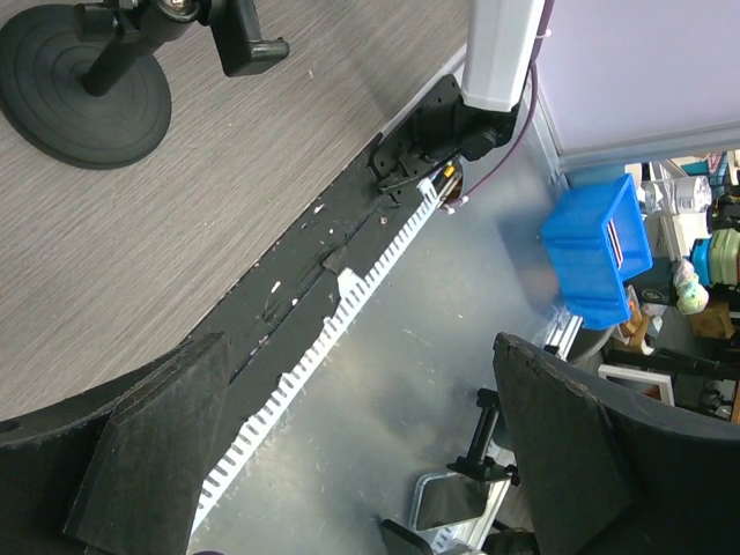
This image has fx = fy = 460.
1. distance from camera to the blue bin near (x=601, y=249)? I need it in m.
Approximately 0.72 metres.
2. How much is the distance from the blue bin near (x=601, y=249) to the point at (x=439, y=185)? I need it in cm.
Approximately 31 centimetres.
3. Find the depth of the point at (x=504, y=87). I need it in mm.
Approximately 407 millimetres.
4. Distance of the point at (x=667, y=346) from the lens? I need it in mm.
Approximately 3602 millimetres.
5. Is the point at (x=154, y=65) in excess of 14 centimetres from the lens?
Yes.
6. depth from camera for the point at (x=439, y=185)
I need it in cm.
Approximately 61 centimetres.
